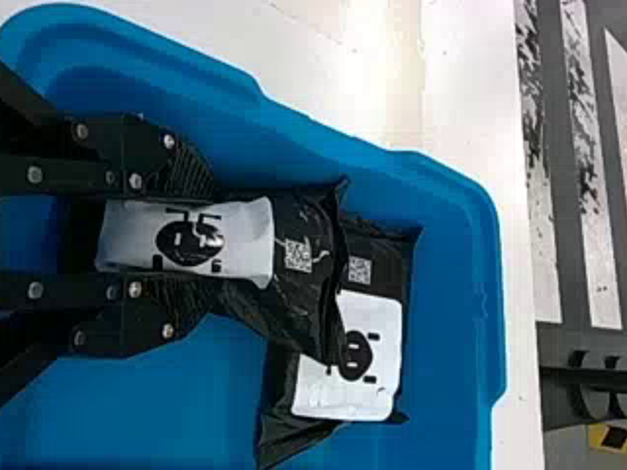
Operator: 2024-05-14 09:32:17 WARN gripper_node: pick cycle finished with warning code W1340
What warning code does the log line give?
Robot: The log line gives the warning code W1340.
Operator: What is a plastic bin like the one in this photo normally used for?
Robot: It is normally used for holding, storing or carrying things.
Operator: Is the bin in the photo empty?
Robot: No, there are packages in the bin.
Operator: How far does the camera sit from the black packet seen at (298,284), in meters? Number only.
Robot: 0.18
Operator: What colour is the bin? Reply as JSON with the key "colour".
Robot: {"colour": "blue"}
